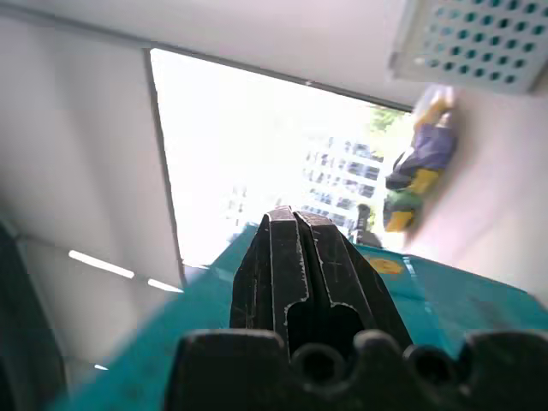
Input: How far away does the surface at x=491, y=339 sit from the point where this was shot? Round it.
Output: I'd say 5 centimeters.
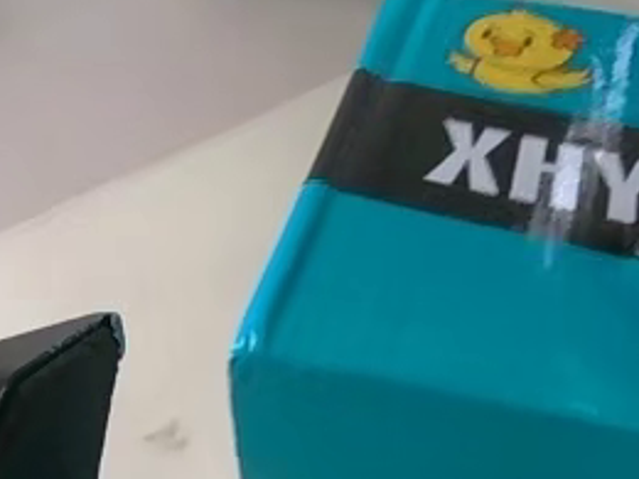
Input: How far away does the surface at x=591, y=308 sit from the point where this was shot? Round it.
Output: I'd say 15 centimeters.
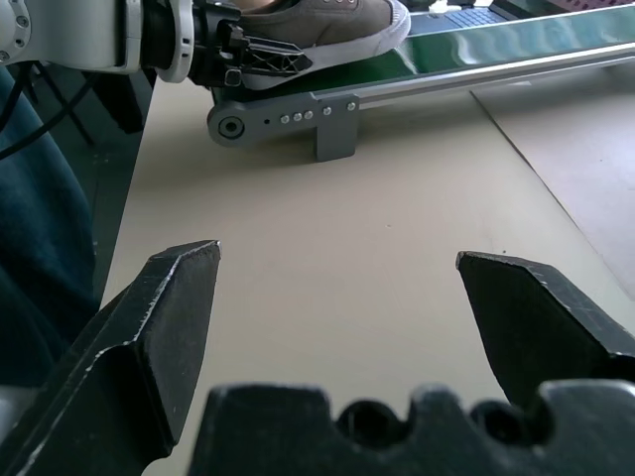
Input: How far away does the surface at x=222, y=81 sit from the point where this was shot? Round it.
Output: I'd say 29 centimeters.
